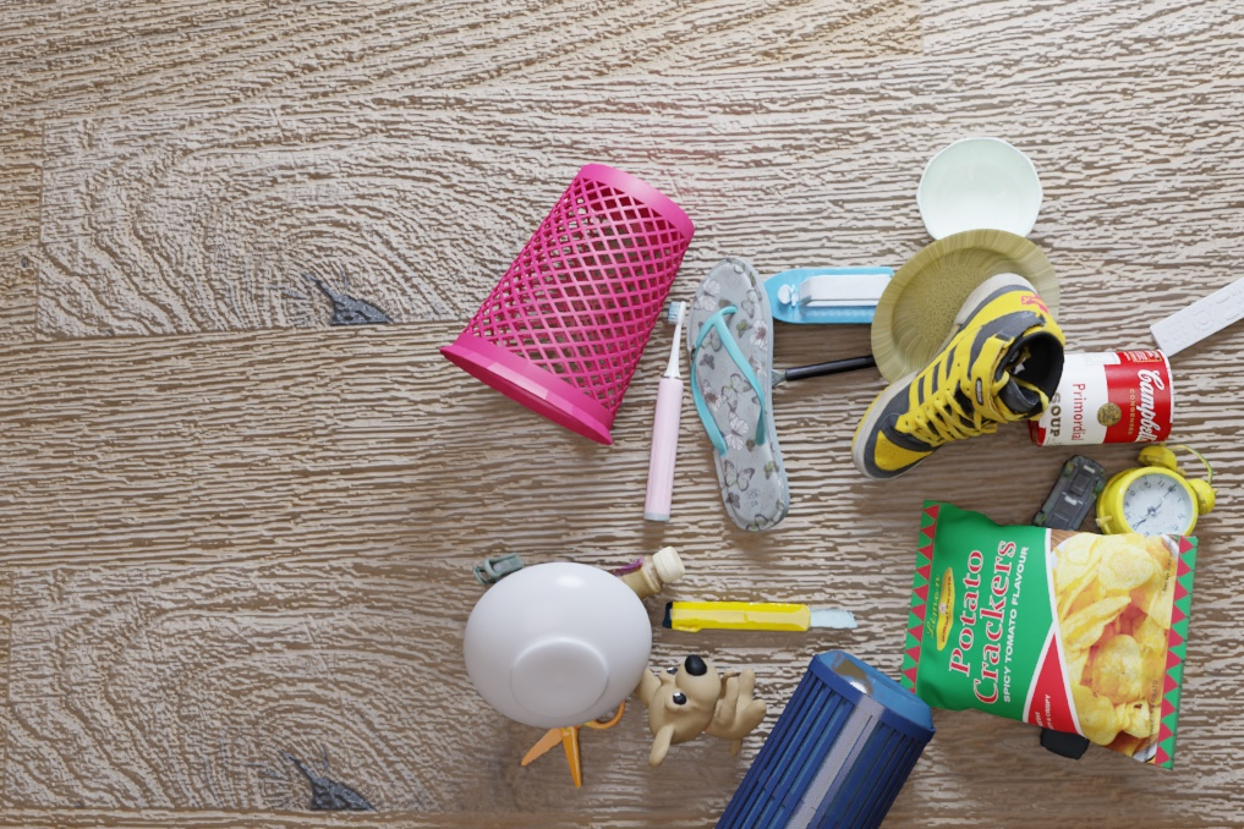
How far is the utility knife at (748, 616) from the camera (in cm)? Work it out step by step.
Opposite edges: (665, 616), (854, 617)
Physical size across the line of sight ≈ 18.5 cm
Size in pixels = √((854 - 665)² + (617 - 616)²) = 189 px
Focal length ≈ 1120 px
Depth = focal length × physical size / size in pixels = 1120 × 18.5 / 189 = 109.6 cm
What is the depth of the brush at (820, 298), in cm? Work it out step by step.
Opposite edges: (763, 284), (889, 281)
Physical size across the line of sight ≈ 12.3 cm
Size in pixels = √((889 - 763)² + (284 - 281)²) = 126 px
Depth = focal length × physical size / size in pixels = 1120 × 12.3 / 126 = 109.3 cm
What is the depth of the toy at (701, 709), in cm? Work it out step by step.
Opposite edges: (640, 701), (764, 702)
Physical size across the line of sight ≈ 11.7 cm
Size in pixels = √((764 - 640)² + (702 - 701)²) = 124 px
Depth = focal length × physical size / size in pixels = 1120 × 11.7 / 124 = 105.7 cm
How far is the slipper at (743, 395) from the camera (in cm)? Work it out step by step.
Opposite edges: (722, 259), (748, 530)
Physical size across the line of sight ≈ 26.5 cm
Size in pixels = √((748 - 722)² + (530 - 259)²) = 272 px
Depth = focal length × physical size / size in pixels = 1120 × 26.5 / 272 = 109.1 cm
